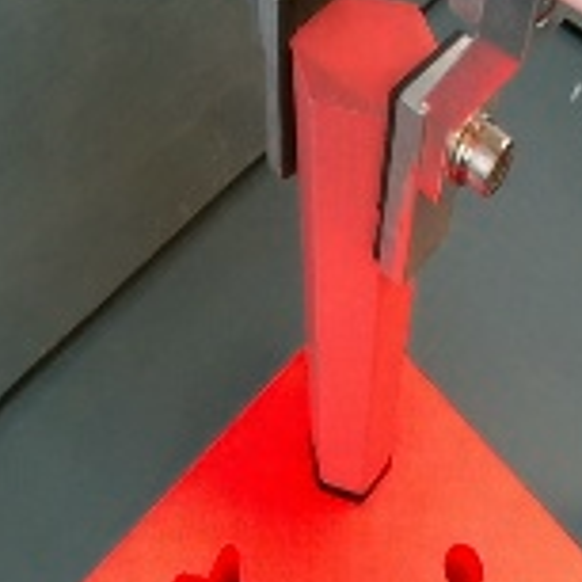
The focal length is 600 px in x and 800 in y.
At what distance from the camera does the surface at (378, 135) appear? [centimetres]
~11.9 centimetres
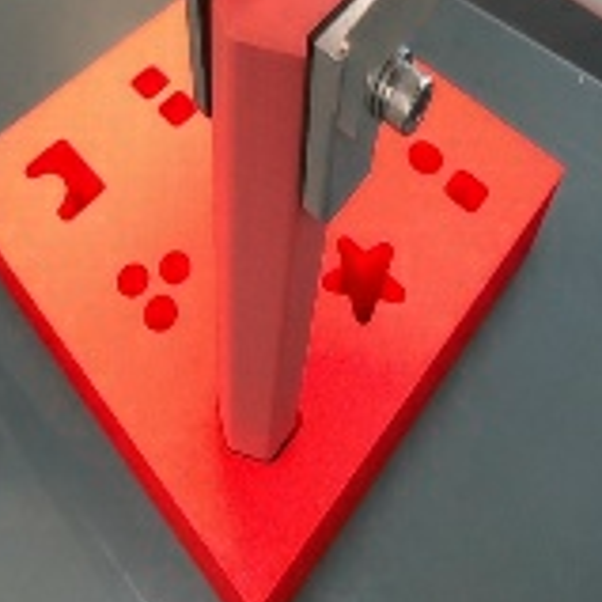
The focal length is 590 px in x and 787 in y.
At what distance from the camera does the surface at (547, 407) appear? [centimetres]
~31.1 centimetres
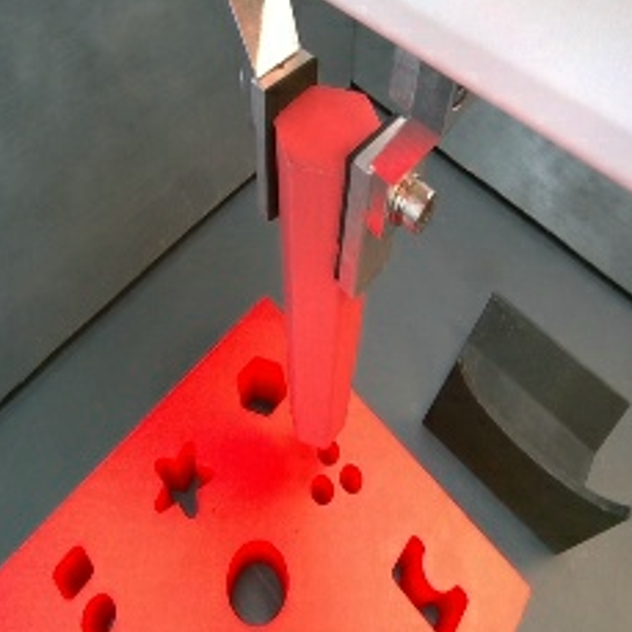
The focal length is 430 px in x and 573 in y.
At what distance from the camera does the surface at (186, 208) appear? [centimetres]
~40.8 centimetres
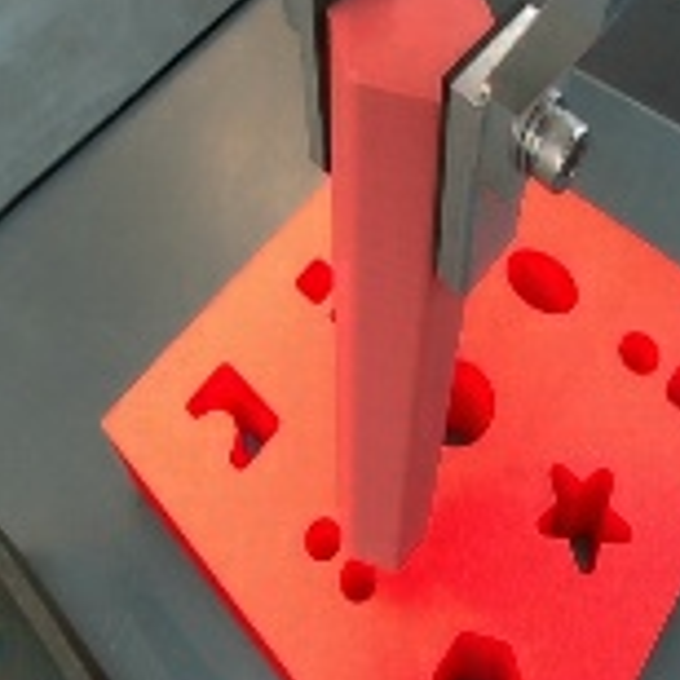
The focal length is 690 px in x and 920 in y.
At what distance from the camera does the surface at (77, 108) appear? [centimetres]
~48.6 centimetres
